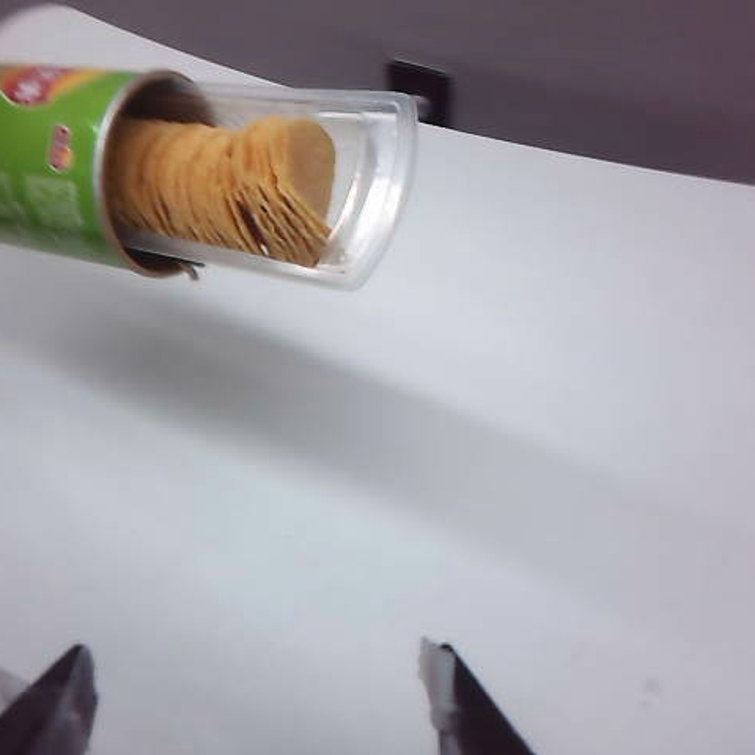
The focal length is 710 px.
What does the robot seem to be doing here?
Probably handling or picking up chips

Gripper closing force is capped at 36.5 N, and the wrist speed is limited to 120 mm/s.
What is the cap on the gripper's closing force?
The gripper's closing force is capped at 36.5 N.

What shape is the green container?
A cylinder

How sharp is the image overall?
Somewhat soft and blurry

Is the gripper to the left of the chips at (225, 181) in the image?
No

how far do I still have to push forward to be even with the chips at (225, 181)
14.4 cm

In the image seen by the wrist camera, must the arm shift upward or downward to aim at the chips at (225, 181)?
Up

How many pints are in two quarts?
Four pints

